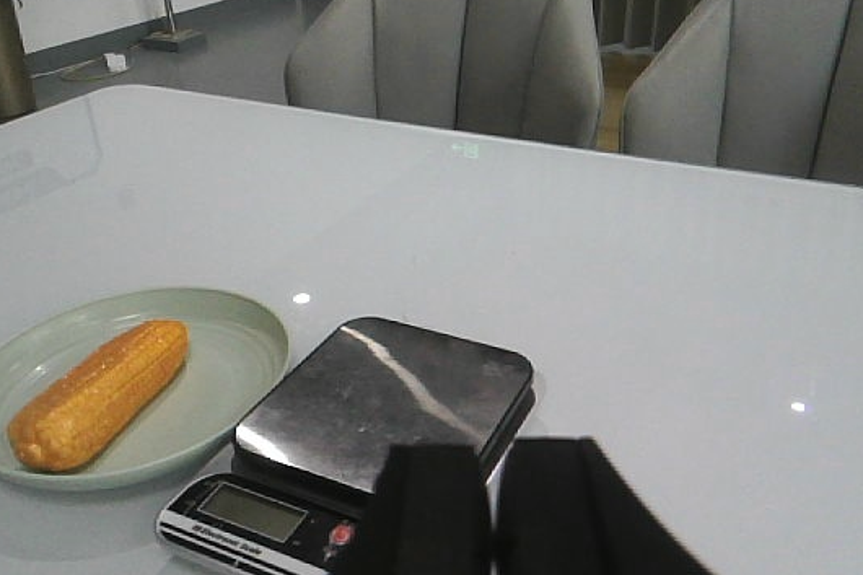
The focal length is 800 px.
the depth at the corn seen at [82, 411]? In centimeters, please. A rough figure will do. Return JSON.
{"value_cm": 46}
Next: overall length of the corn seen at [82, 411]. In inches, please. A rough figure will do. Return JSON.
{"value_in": 5}
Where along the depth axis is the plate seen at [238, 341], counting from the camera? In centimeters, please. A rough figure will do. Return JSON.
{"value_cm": 57}
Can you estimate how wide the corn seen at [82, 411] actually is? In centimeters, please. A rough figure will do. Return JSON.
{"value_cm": 5}
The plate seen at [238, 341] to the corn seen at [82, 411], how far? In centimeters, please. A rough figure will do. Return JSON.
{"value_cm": 13}
